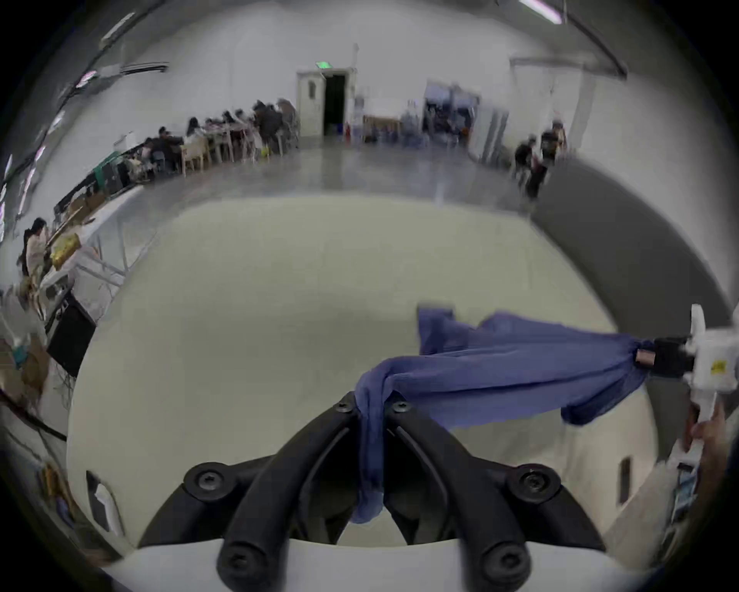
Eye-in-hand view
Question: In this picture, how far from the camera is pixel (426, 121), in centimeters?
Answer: 512.6

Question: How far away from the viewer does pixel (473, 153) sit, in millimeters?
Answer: 5079

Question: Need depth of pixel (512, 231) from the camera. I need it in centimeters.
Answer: 88.3

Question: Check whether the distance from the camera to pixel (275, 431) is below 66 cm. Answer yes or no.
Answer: yes

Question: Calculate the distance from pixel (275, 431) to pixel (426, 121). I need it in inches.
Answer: 297.8

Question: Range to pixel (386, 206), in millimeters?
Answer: 897

